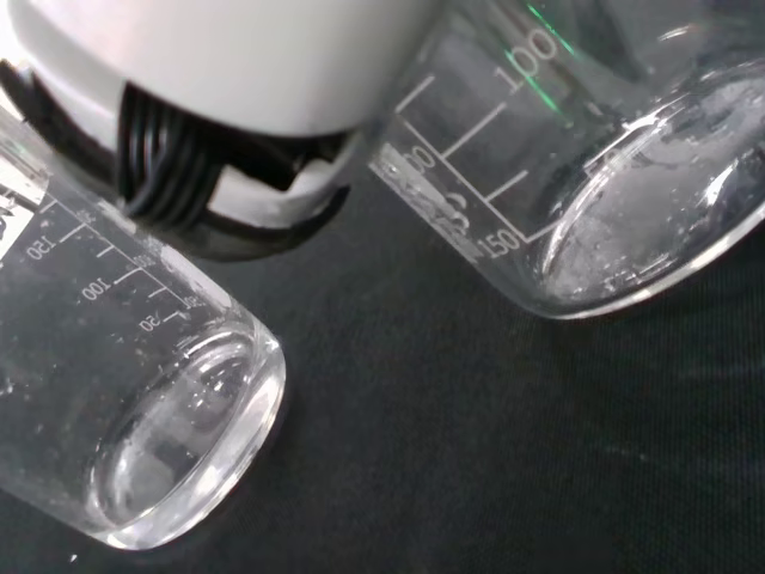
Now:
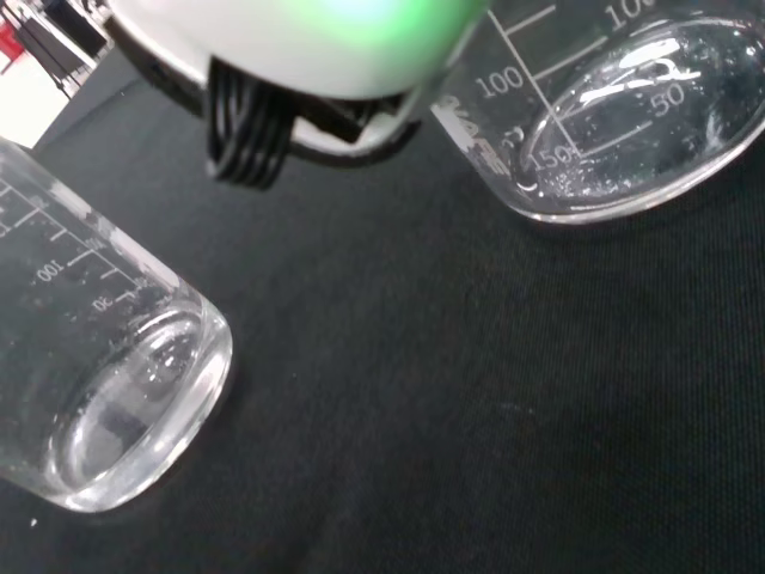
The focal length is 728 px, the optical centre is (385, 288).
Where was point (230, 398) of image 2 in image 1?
[284, 428]
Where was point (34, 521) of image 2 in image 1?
[74, 557]
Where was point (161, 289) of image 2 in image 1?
[213, 310]
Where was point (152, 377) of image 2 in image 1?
[200, 402]
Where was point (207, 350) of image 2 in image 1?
[258, 375]
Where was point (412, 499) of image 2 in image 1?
[501, 554]
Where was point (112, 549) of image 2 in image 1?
out of view
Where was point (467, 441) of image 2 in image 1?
[565, 488]
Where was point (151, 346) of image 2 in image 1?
[199, 369]
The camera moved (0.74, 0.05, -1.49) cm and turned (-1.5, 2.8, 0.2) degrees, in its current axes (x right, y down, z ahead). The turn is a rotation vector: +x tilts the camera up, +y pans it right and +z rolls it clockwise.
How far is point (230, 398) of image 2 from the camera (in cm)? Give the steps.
Same point in image 1: (284, 428)
Lens distortion: small
With the camera's turn undone = (284, 428) rotated by (1.5, -2.8, -0.2) degrees = (248, 410)
Shift in x = 248 - 230 = 18 px
Pixels from centre = 248 - 385 = -137 px
Depth = (focal length · move right - pixels from centre · move ahead) / shift = (728 · 0.74 - (-137) · (-1.49)) / 18 = (538.72 - 204.13) / 18 = 334.59 / 18 = 18.6 cm
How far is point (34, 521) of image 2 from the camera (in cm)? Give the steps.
Same point in image 1: (74, 557)
Lens distortion: small
With the camera's turn undone = (74, 557) rotated by (1.5, -2.8, -0.2) degrees = (35, 542)
Shift in y = 542 - 521 = 21 px
Pixels from centre = 542 - 288 = 254 px
Depth = (focal length · move down - pixels from centre · move ahead) / shift = (728 · 0.05 - 254 · (-1.49)) / 21 = (36.4 - (-378.46)) / 21 = 414.86 / 21 = 19.8 cm
